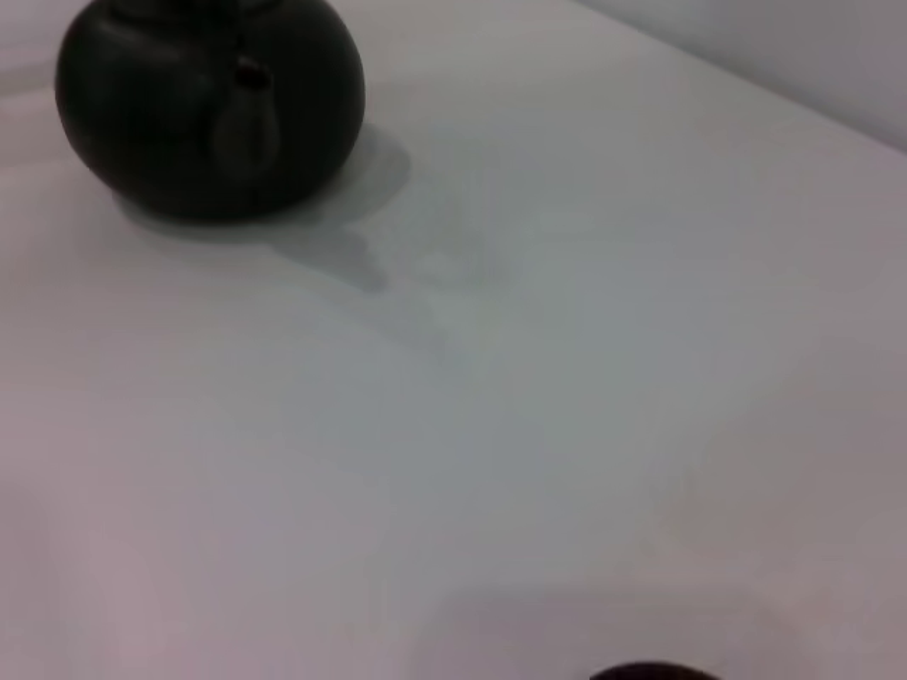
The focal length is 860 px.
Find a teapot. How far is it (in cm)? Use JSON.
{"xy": [210, 106], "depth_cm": 32.4}
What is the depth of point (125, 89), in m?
0.33
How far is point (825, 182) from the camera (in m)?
0.40
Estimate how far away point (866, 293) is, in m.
0.33
